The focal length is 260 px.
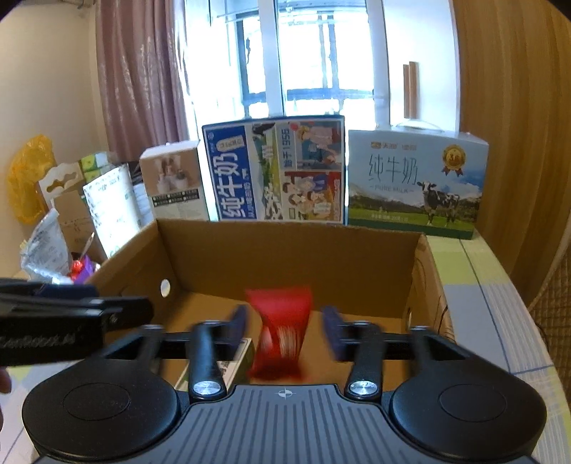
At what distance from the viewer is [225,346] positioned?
8.5 cm

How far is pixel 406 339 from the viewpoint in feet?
0.272

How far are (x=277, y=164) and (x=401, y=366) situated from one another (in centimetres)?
39.9

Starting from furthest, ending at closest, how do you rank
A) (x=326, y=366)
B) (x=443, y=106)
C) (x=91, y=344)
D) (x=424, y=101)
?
(x=424, y=101) > (x=443, y=106) > (x=326, y=366) > (x=91, y=344)

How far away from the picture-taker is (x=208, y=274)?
1.167ft

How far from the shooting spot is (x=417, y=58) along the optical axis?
2.093ft

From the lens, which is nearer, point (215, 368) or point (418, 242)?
point (215, 368)

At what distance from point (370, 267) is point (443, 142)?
0.289 m

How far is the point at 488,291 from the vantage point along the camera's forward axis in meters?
0.327

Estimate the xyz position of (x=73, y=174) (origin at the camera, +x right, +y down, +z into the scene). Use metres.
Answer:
(-1.183, -0.399, 1.107)

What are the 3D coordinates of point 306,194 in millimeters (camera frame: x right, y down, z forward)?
(40, -99, 514)

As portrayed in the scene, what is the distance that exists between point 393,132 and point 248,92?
9.082ft

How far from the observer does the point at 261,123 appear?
0.452 m

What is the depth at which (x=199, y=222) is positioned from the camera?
311mm

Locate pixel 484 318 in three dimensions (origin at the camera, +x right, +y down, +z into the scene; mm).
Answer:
(276, 101, 286)

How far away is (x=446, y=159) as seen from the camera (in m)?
0.392

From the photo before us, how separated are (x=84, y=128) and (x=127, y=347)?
2.090 meters

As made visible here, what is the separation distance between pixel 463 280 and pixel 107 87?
2.089 meters

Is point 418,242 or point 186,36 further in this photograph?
point 186,36

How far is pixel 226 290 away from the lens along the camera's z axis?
14.30 inches

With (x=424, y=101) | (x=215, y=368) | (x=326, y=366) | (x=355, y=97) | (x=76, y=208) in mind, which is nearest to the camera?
(x=215, y=368)

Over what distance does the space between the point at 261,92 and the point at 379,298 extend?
2.937 meters
